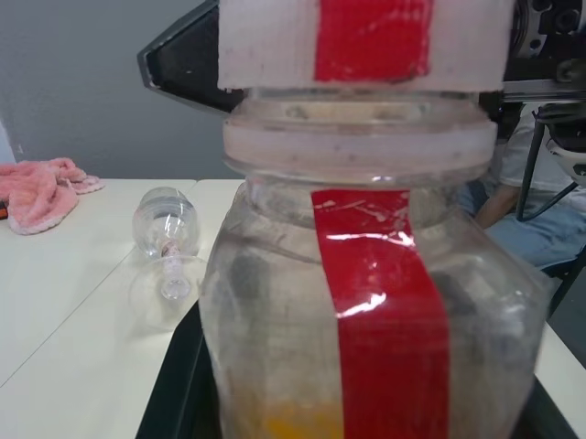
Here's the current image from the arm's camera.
The camera is separated from pixel (22, 421) by 242 millimetres.
Pixel (65, 202) and pixel (22, 421) are 386 millimetres apart.
Measured from the camera, pixel (65, 202) is 548 millimetres away.
Measured in 3D, the distance from pixel (10, 99) to pixel (101, 290) is 745 millimetres.
